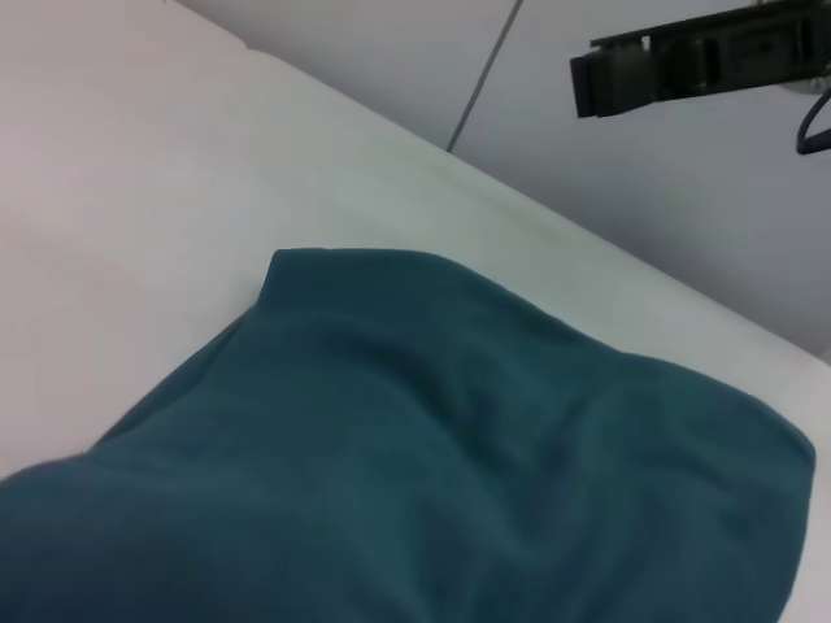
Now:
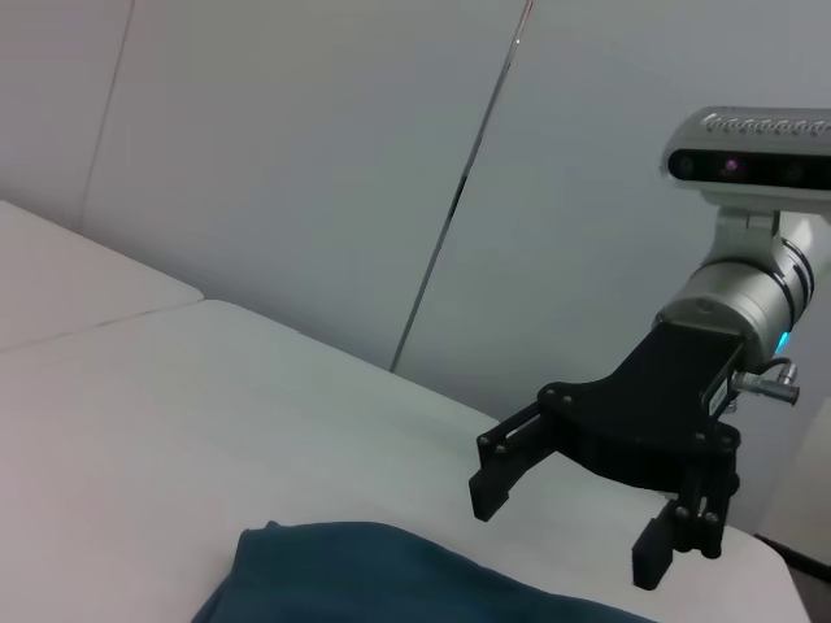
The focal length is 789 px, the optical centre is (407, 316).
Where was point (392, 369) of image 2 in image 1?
[449, 148]
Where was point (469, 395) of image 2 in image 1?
[529, 187]
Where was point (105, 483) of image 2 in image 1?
[130, 197]
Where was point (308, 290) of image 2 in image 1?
[364, 53]
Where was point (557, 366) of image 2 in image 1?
[632, 161]
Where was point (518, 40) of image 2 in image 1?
out of view
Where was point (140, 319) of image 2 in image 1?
[179, 56]
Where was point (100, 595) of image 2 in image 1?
[117, 296]
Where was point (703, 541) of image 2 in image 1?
moved
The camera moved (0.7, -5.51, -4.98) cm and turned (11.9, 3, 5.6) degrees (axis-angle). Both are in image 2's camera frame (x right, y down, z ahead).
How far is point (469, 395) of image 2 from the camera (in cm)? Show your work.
Match in image 1: (529, 187)
Lens distortion: small
Corrected for the turn = (529, 187) rotated by (-11.9, -3, -5.6) degrees = (481, 343)
Shift in y = 343 − 395 = -52 px
Pixels from centre = 343 − 316 = 27 px
Depth = (focal length × move down − pixels from centre × move ahead) / shift = (789 × (-5.51) − 27 × (-4.98)) / (-52) = (-4347.39 − (-134.46)) / (-52) = -4212.93 / (-52) = 81.0 cm
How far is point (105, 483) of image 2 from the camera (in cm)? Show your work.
Match in image 1: (130, 197)
Lens distortion: small
Corrected for the turn = (130, 197) rotated by (-11.9, -3, -5.6) degrees = (82, 391)
Shift in y = 391 − 483 = -92 px
Pixels from centre = 391 − 316 = 75 px
Depth = (focal length × move down − pixels from centre × move ahead) / shift = (789 × (-5.51) − 75 × (-4.98)) / (-92) = (-4347.39 − (-373.5)) / (-92) = -3973.89 / (-92) = 43.2 cm
